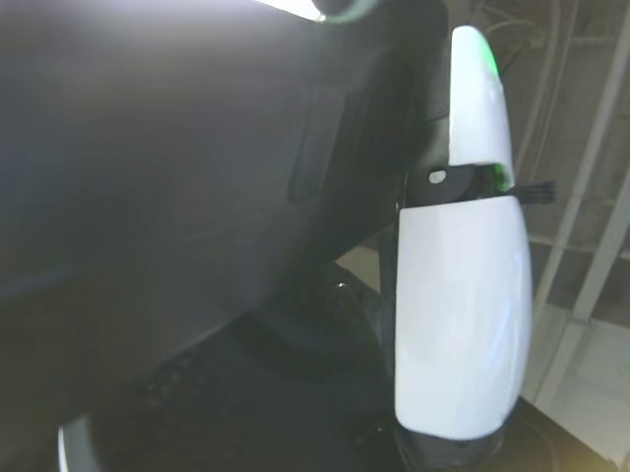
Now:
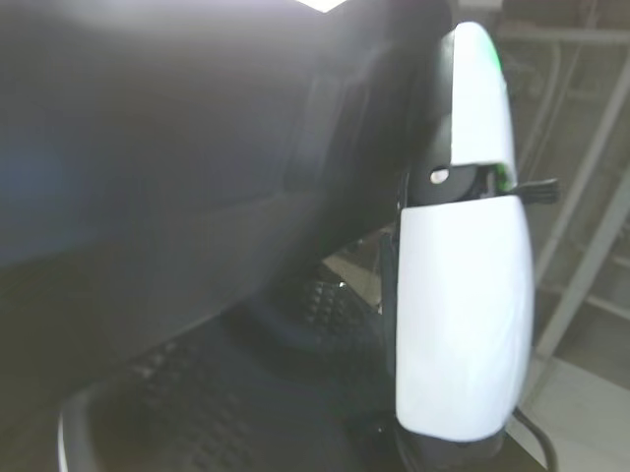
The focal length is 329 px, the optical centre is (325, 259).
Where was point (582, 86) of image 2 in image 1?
[587, 30]
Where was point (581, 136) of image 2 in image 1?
[593, 83]
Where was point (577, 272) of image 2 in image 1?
[607, 229]
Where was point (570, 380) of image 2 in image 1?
[613, 340]
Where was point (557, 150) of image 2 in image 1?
[570, 103]
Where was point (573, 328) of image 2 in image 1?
[610, 287]
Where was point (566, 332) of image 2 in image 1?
[603, 292]
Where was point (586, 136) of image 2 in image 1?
[599, 82]
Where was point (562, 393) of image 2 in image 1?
[606, 355]
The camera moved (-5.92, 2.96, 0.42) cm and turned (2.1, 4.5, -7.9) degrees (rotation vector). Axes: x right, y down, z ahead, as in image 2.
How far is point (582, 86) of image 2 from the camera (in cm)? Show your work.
Match in image 1: (587, 30)
Lens distortion: too large to triangulate
Estimated depth: about 181.9 cm
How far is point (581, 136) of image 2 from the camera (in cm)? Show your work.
Match in image 1: (593, 83)
Lens distortion: too large to triangulate
Estimated depth: about 193.2 cm
